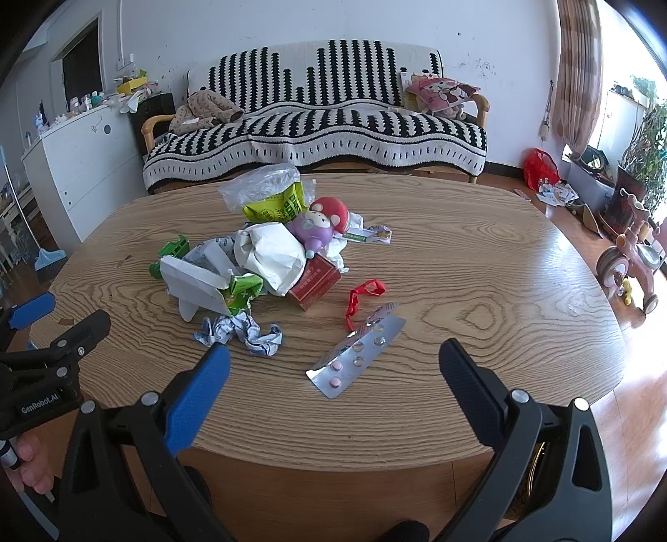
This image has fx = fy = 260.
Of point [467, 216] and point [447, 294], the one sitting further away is point [467, 216].
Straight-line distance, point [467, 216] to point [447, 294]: 8.5 in.
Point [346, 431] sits 7.4 in from the camera.
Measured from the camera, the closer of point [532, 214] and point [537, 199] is point [532, 214].
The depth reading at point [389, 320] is 10.6 in.
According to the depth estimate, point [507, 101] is 51.7 in from the camera.
